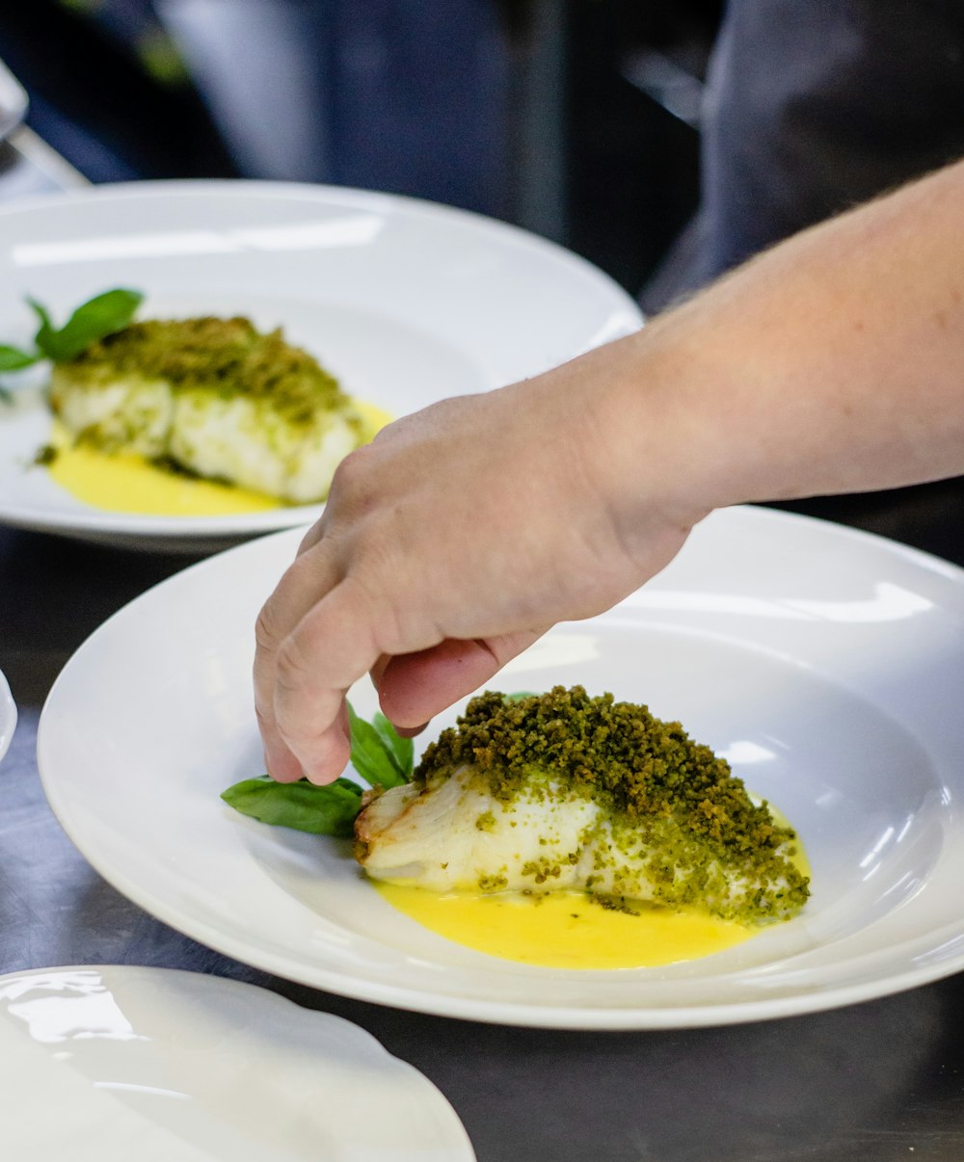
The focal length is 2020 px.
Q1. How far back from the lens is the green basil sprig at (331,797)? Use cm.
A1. 54.6 centimeters

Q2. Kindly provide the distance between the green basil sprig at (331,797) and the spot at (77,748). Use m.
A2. 0.069 meters

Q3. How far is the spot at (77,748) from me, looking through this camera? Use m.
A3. 0.526 meters

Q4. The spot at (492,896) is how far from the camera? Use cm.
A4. 54.3 centimeters

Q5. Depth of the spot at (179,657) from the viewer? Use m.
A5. 0.583 meters

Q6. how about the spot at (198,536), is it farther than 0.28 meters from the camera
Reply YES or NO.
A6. YES

